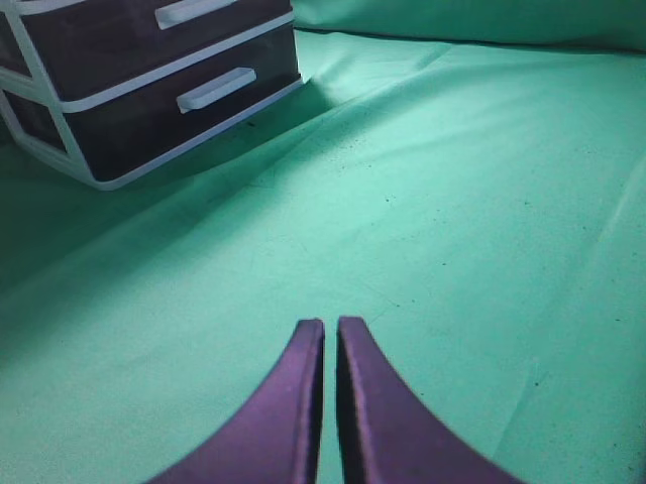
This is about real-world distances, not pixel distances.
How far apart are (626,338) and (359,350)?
272mm

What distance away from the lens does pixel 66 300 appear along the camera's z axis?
0.36 m

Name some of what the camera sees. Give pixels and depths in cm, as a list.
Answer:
- green cloth (454, 202): 43.3 cm

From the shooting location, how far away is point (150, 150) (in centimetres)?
51.6

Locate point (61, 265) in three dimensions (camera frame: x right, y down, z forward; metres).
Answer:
(-0.210, 0.030, 0.396)

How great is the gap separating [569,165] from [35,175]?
53.5 centimetres

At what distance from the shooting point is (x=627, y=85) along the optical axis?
0.58 meters

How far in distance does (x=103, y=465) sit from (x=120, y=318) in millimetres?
111

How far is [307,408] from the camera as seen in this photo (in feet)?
0.26

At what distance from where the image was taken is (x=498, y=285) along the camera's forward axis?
34.7 centimetres

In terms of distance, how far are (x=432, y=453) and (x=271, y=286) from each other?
30.1cm

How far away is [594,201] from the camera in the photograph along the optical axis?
41.5 cm

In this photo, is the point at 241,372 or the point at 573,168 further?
the point at 573,168

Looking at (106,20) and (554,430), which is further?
(106,20)

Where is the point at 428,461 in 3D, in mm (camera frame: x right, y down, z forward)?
(13, 30, 65)

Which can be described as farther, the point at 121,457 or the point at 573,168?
the point at 573,168

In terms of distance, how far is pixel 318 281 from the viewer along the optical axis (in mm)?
364

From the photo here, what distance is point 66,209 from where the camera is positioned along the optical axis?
47.0cm
